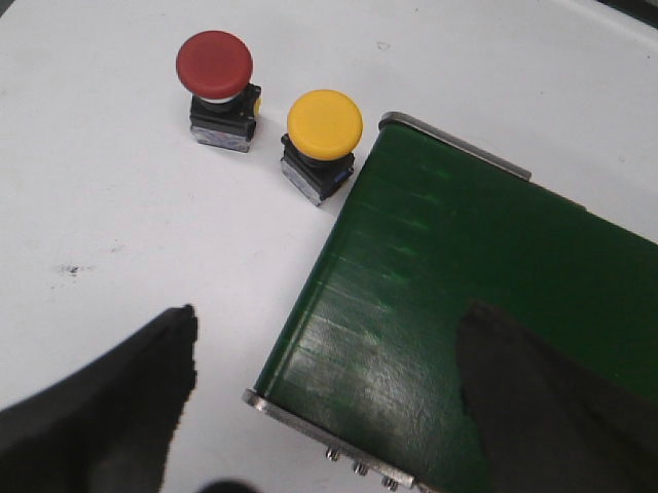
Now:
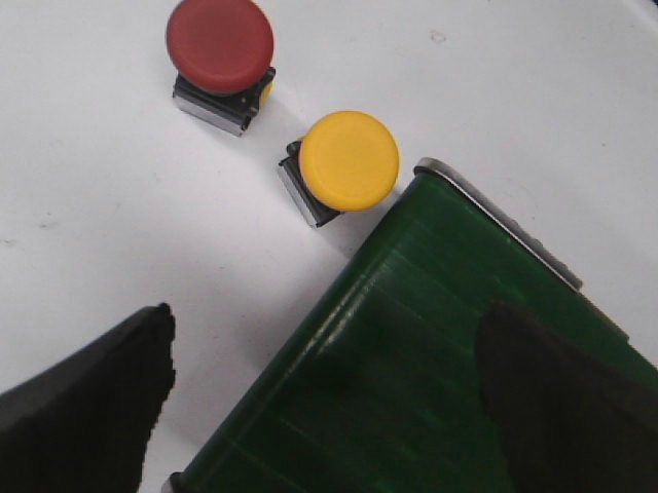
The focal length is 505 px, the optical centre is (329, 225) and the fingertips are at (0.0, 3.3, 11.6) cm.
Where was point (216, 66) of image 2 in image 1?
[214, 80]
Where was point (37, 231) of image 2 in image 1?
[109, 255]
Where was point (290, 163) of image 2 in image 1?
[287, 151]
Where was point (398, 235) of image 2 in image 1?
[375, 170]
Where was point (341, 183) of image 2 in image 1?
[321, 138]
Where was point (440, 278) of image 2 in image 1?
[416, 193]
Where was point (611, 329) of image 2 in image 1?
[566, 203]
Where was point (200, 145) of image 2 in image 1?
[219, 165]
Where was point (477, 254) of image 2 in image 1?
[440, 170]
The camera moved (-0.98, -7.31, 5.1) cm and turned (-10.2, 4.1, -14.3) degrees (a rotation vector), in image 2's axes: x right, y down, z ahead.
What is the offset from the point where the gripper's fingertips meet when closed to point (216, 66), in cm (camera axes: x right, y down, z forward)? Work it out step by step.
Match in image 1: (214, 80)
Lens distortion: small
Without the rotation = (214, 80) rotated by (10.2, -4.1, 14.3) degrees = (220, -58)
Shift in y = -58 - 66 = -124 px
Pixels from centre = -58 - 225 = -283 px
Depth = (focal length * move down - pixels from centre * move ahead) / shift = (505 * (-7.31) - (-283) * 5.1) / (-124) = (-3691.55 - (-1443.3)) / (-124) = -2248.25 / (-124) = 18.1 cm
Right of the camera = (x - centre x) * depth / focal length = (216 - 329) * 18.1 / 505 = -4.1 cm
Down from the camera = (y - centre y) * depth / focal length = (66 - 225) * 18.1 / 505 = -5.7 cm
From the fingertips = (right, down, depth) - fingertips = (-4.1, -5.7, 18.1) - (0.0, 3.3, 11.6) = (-4.1, -9.0, 6.5) cm
Between the fingers? no
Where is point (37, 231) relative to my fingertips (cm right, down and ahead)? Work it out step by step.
Match in image 1: (109, 255)
Lens distortion: small
Without the rotation = (109, 255) rotated by (10.2, -4.1, 14.3) degrees = (72, 102)
Shift in y = 102 - 231 = -129 px
Pixels from centre = 102 - 225 = -123 px
Depth = (focal length * move down - pixels from centre * move ahead) / shift = (505 * (-7.31) - (-123) * 5.1) / (-129) = (-3691.55 - (-627.3)) / (-129) = -3064.25 / (-129) = 23.8 cm
Right of the camera ≈ -13.6 cm
Down from the camera ≈ 0.3 cm
From the fingertips = (right, down, depth) - fingertips = (-13.6, 0.3, 23.8) - (0.0, 3.3, 11.6) = (-13.6, -3.0, 12.2) cm
Between the fingers? no
